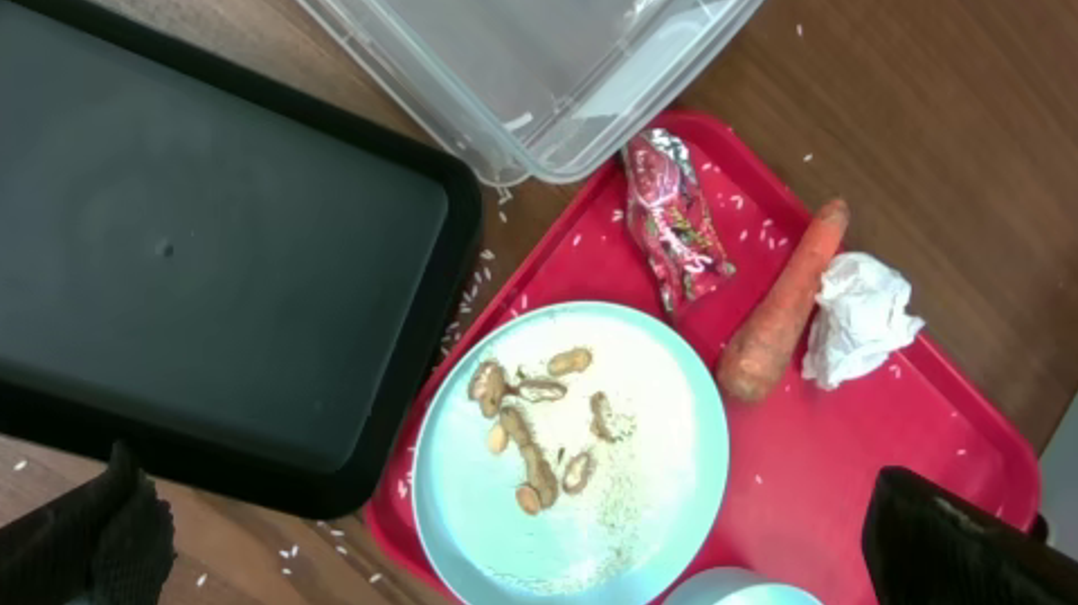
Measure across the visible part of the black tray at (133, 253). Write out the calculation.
Actual span ≈ 19.4 cm
Edges: (33, 439), (195, 51)
Span in the image = √((195 − 33)² + (439 − 51)²) = 420 px
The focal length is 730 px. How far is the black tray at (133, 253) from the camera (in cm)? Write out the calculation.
Depth = focal length × actual span ÷ span in the image = 730 × 19.4 ÷ 420 = 33.7 cm
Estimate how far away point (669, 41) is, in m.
0.357
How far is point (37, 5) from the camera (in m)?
0.332
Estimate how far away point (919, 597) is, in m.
0.083
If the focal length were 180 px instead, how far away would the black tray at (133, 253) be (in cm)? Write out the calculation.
Depth = focal length × actual span ÷ span in the image = 180 × 19.4 ÷ 420 = 8.3 cm
